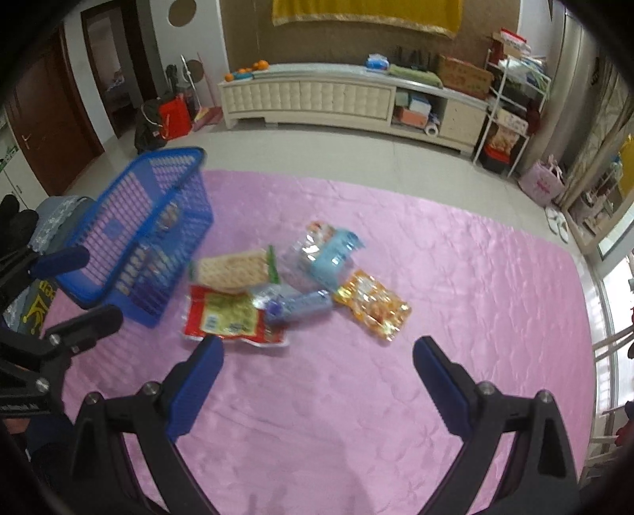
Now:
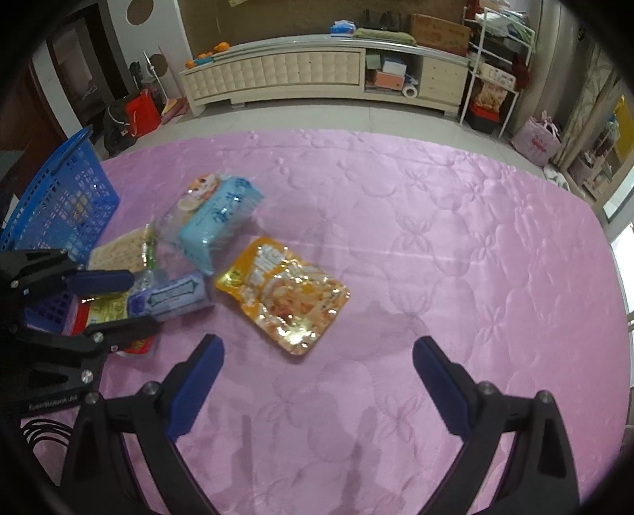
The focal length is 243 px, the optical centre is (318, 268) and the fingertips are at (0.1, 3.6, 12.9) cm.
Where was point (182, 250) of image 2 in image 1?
[312, 274]
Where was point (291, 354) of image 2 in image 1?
[382, 341]
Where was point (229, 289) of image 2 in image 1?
[344, 302]
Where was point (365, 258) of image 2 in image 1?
[419, 289]
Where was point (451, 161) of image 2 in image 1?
[469, 224]
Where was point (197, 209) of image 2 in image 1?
[321, 248]
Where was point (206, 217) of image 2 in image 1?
[331, 255]
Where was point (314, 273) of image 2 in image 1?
[392, 296]
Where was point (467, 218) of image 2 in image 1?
[475, 267]
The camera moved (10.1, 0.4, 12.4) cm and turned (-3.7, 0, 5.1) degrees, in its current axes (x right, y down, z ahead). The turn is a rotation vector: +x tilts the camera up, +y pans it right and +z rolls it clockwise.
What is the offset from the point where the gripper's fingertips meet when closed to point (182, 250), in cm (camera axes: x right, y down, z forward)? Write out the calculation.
Same point in image 1: (312, 274)
Lens distortion: too large to triangulate
Estimated depth: about 17.3 cm
Right of the camera: about -11.0 cm
Down from the camera: about -1.5 cm
Offset = (right, down, depth) - fingertips = (-11.0, -1.5, 17.3) - (0.1, 3.6, 12.9) = (-11.1, -5.1, 4.4) cm
Would the fingertips close on that exact spot? no
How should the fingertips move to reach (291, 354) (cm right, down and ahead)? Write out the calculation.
Same point in image 1: (382, 341)
Lens distortion: too large to triangulate
Estimated depth: about 15.6 cm
Right of the camera: about -1.8 cm
Down from the camera: about 5.8 cm
Offset = (right, down, depth) - fingertips = (-1.8, 5.8, 15.6) - (0.1, 3.6, 12.9) = (-1.9, 2.2, 2.7) cm
Would the fingertips close on that exact spot? no
